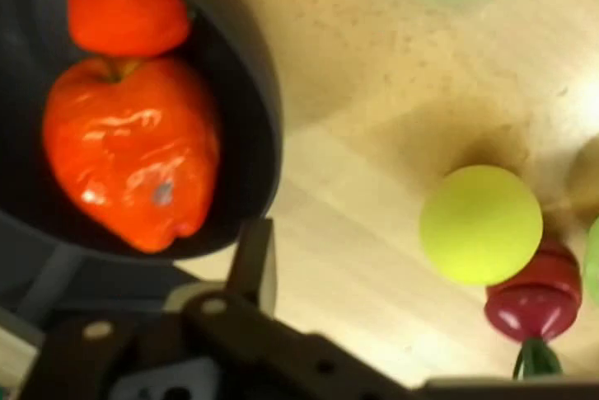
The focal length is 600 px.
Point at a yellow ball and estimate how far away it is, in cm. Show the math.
Location: (482, 216)
Edge pixels: (440, 186), (522, 268)
Span in the image = sqrt((522 - 440)^2 + (268 - 186)^2) = 116 px
Real span: about 5.2 cm
Depth = focal length * real span / span in the image = 600 * 5.2 / 116 = 26.9 cm
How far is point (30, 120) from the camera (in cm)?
30.5
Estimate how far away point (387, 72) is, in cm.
27.8
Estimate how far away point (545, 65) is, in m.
0.263
